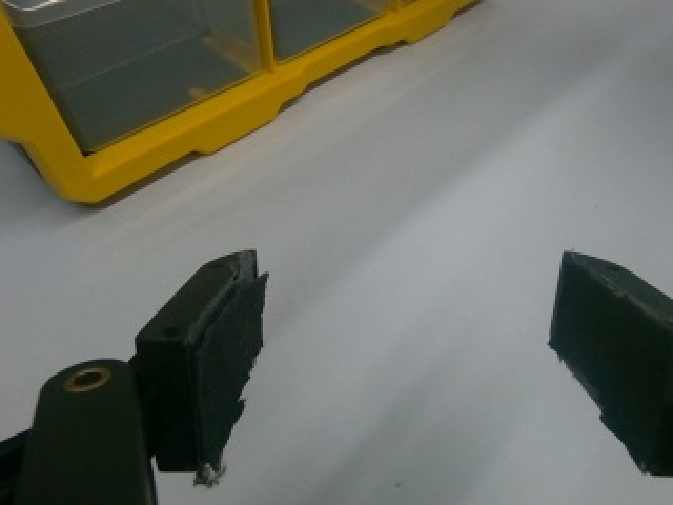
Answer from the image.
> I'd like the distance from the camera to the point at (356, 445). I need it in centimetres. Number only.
17.6
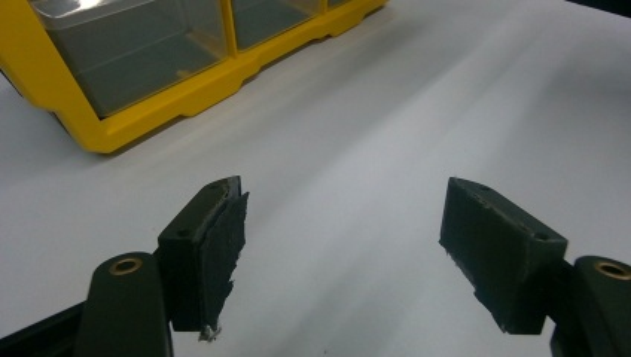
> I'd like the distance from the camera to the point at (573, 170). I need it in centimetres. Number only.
25.6
